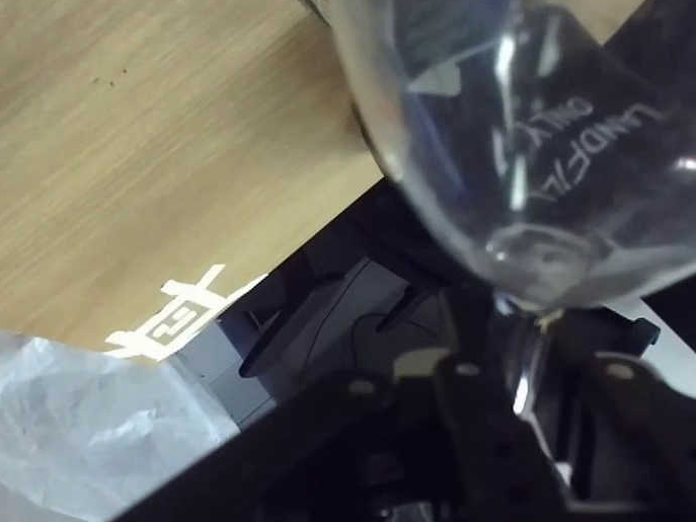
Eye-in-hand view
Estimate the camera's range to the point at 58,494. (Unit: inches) Depth: 26.3 in.
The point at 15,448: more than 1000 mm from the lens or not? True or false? false
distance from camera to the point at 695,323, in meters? 2.473 m from the camera.
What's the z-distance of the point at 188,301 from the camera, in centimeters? Around 49.7 cm.
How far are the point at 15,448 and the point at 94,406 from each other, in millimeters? Best guess: 71 mm.
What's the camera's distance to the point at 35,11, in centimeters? The depth is 24.9 cm.
